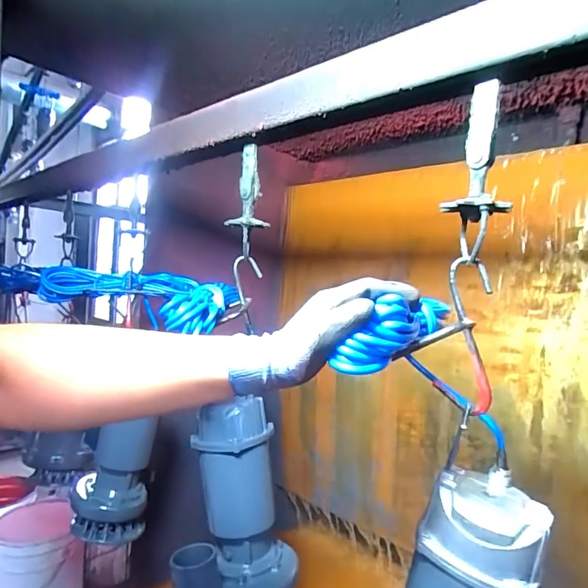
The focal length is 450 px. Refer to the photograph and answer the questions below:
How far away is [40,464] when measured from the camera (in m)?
1.218

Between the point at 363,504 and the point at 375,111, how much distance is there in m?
1.321

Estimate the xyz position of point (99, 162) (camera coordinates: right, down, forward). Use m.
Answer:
(-0.492, -0.330, 1.134)

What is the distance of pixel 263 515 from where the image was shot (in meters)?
0.762

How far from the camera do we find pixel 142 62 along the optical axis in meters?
1.078

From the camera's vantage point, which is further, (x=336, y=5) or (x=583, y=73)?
(x=583, y=73)

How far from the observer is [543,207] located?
115.2 cm

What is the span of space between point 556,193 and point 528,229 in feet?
0.336

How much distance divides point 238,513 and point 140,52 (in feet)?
3.311

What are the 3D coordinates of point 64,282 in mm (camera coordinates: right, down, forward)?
(-536, -26, 1043)

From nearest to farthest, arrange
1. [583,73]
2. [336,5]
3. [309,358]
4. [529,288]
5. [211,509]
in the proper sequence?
1. [309,358]
2. [211,509]
3. [336,5]
4. [583,73]
5. [529,288]

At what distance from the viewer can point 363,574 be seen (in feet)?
5.419

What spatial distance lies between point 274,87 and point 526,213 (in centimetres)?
79.4

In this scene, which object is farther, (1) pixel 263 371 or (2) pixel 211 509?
(2) pixel 211 509

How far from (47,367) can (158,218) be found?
53.35 inches

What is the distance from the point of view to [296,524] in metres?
1.838

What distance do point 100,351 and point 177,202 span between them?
1.261 m

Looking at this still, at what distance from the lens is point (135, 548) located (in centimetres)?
157.8

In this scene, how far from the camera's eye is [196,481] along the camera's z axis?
64.53 inches

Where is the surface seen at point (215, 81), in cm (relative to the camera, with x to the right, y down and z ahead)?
(-20.1, -54.1, 115.3)

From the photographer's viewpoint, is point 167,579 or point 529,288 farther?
point 167,579

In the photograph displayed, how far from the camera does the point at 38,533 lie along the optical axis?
1.398 meters

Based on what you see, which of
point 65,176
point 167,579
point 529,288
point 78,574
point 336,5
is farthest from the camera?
point 167,579
